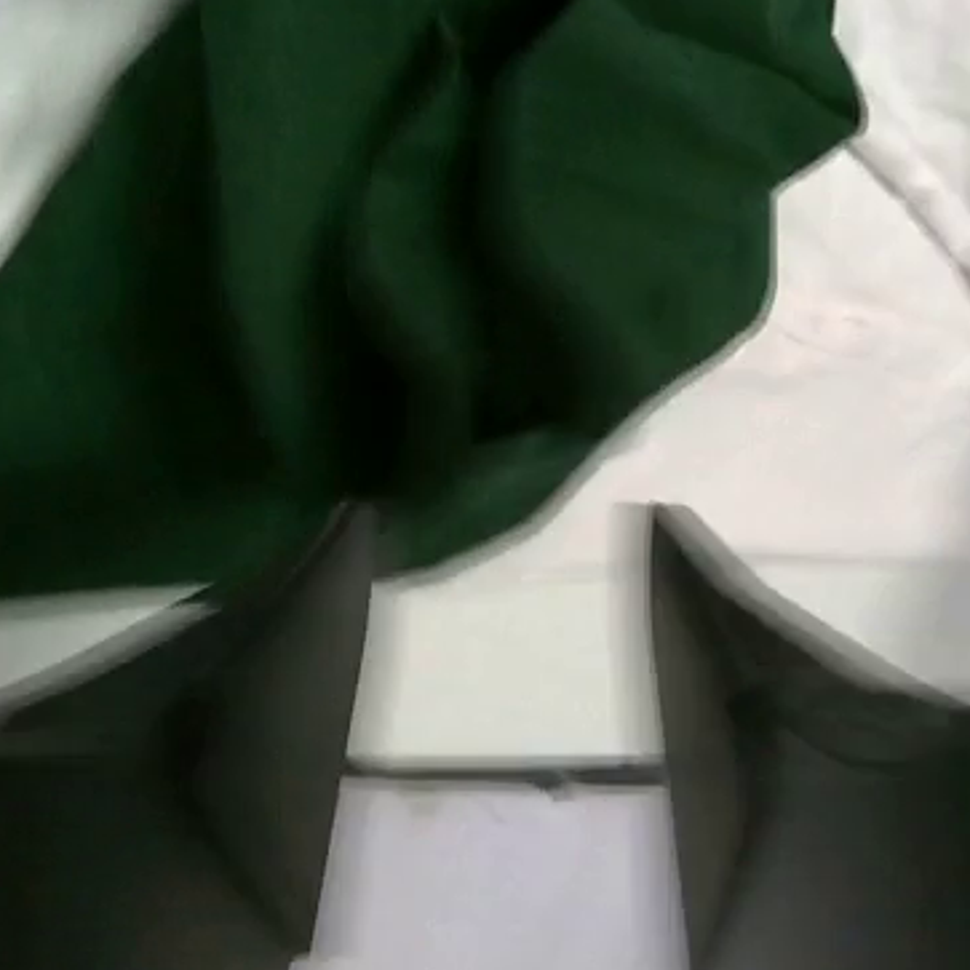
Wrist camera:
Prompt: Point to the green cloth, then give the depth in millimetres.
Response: x=378, y=156, 239 mm

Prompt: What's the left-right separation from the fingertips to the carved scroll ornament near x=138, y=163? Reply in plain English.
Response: I don't see the carved scroll ornament anywhere in the frame.

